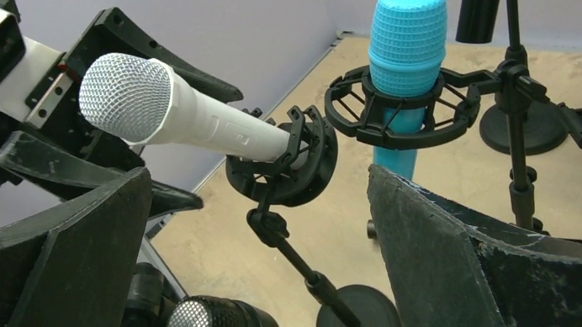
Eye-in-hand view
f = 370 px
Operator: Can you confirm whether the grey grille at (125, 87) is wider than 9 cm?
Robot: no
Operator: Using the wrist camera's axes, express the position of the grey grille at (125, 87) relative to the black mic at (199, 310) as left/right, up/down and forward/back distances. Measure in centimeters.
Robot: left: 3.0 cm, up: 13.2 cm and back: 4.1 cm
